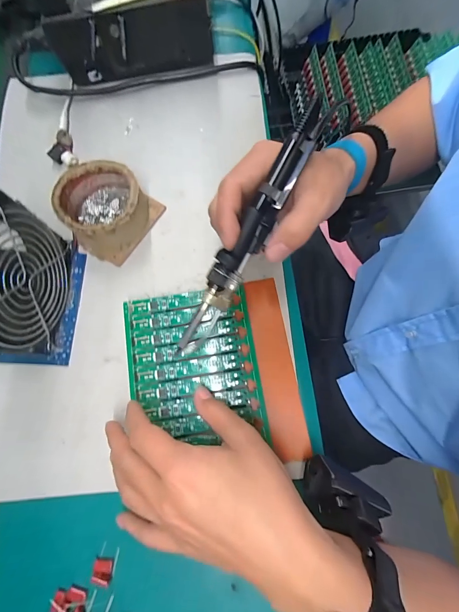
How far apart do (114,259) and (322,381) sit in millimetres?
380

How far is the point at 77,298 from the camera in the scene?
12.32 inches

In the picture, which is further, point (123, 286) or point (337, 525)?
point (123, 286)

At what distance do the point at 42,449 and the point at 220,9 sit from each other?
1.877ft

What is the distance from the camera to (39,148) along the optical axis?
39.5 cm

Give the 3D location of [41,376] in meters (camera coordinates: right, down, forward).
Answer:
(-0.188, 0.070, 0.292)

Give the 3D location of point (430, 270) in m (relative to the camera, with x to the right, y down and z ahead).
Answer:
(0.212, -0.038, 0.308)

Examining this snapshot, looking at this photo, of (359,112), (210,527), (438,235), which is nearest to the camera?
(210,527)

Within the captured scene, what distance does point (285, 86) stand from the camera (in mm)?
637

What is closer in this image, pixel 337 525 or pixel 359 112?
pixel 337 525

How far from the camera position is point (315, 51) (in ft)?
1.776

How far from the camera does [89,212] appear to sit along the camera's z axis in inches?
12.92

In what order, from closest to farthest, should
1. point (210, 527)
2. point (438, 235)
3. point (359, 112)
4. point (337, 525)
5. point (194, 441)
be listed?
point (210, 527) → point (337, 525) → point (194, 441) → point (438, 235) → point (359, 112)

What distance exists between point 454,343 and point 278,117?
591 millimetres

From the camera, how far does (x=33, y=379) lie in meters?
0.290

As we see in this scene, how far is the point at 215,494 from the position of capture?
17.9 cm

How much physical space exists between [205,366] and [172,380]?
3.3 centimetres

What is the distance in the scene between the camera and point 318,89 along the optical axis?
545mm

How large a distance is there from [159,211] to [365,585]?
35.2 centimetres

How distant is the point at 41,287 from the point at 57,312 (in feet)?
0.112

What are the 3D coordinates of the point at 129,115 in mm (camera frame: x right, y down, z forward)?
(-121, -232, 357)

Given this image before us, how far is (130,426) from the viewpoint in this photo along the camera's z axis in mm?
229

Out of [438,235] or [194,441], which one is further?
[438,235]
